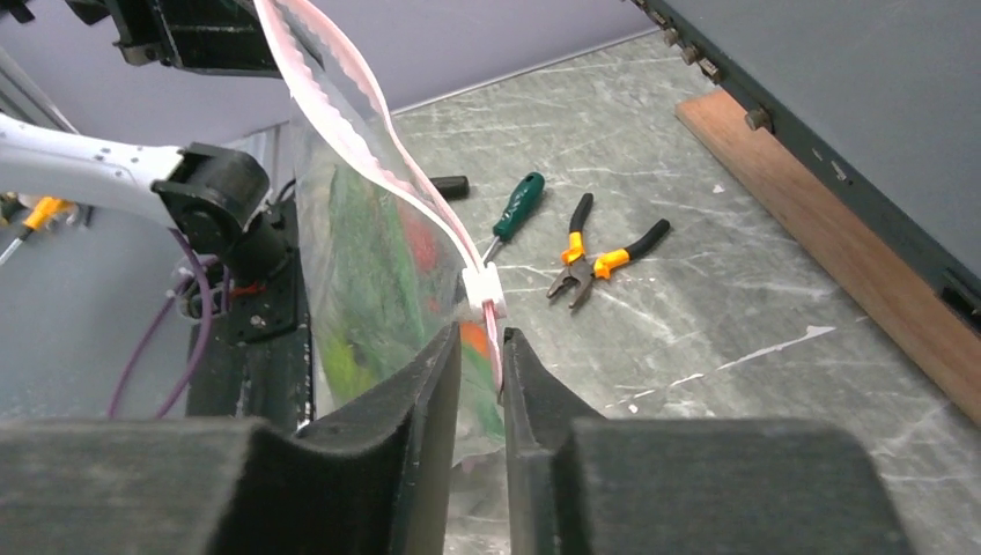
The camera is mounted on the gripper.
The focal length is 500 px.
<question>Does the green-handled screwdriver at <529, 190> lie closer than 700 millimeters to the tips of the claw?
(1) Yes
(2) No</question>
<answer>(1) Yes</answer>
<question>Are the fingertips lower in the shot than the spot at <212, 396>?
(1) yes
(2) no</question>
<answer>(2) no</answer>
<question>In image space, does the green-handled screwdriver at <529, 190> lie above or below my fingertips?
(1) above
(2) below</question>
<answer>(1) above</answer>
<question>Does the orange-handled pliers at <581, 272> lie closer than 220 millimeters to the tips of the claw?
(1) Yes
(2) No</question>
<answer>(2) No</answer>
